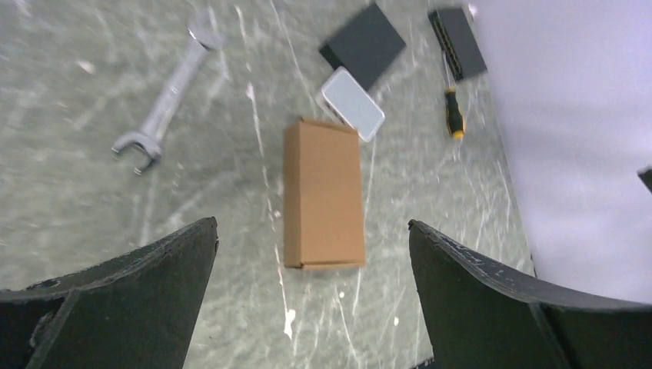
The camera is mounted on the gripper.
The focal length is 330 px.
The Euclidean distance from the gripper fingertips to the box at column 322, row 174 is 263 millimeters.
